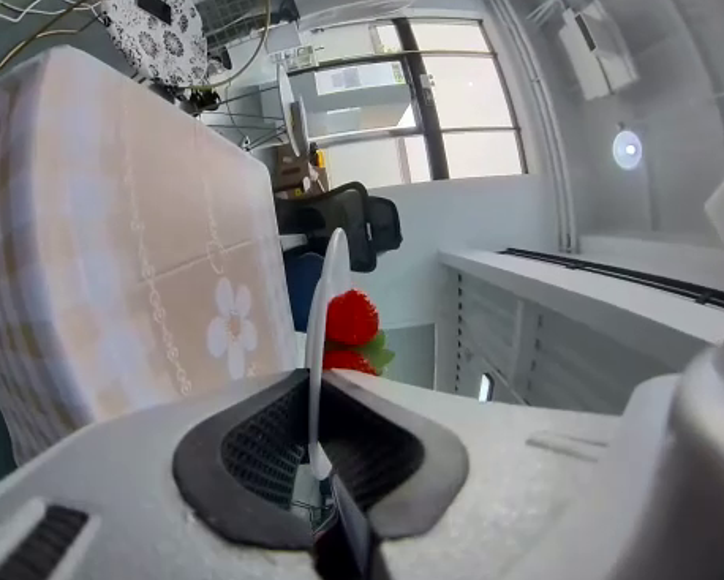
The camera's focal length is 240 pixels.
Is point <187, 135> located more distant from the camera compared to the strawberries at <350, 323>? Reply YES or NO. YES
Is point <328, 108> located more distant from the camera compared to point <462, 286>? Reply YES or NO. NO
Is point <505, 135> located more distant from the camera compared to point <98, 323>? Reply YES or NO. YES
